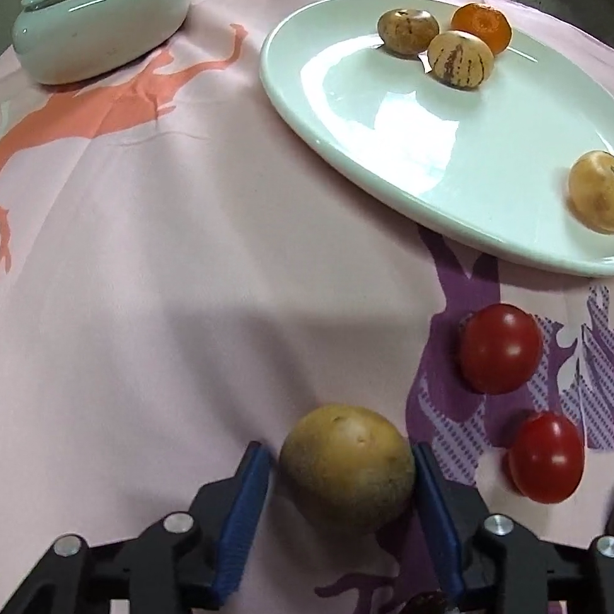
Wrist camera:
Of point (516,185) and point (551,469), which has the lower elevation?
Point (516,185) is lower.

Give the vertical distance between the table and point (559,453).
Its height is 2.3 cm.

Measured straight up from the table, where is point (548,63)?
Its height is 1.8 cm.

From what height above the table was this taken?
It's 12.8 cm up.

